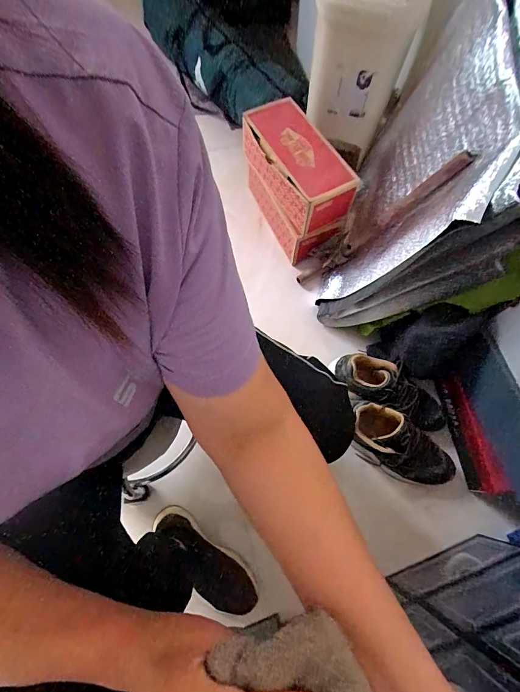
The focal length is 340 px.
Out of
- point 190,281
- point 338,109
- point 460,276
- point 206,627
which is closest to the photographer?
point 190,281

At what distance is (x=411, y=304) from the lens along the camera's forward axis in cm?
72.5

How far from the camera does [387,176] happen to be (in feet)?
2.814

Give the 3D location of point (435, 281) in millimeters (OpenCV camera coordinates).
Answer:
(332, -123, 648)

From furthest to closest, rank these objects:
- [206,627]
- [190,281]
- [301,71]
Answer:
[301,71] → [206,627] → [190,281]

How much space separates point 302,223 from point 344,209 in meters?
0.110

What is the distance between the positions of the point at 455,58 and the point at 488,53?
13.0 cm

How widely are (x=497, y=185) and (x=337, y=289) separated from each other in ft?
1.281

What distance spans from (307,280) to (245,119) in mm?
419

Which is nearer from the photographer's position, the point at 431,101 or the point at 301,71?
the point at 431,101

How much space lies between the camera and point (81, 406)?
0.224 m

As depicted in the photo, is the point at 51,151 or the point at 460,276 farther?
the point at 460,276

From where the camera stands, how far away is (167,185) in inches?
6.33

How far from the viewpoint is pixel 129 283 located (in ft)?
0.564

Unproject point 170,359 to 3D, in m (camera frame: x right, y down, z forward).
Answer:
(-0.058, 0.009, 0.221)

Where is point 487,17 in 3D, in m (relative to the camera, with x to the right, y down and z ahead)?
(0.383, -0.554, 0.575)

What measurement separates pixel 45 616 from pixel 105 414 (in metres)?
0.172

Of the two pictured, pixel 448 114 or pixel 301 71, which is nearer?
pixel 448 114

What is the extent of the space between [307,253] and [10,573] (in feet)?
2.758

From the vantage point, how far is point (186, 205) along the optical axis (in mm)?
170

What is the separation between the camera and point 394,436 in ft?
2.283

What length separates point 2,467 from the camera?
8.49 inches

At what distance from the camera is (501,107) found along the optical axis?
573 millimetres
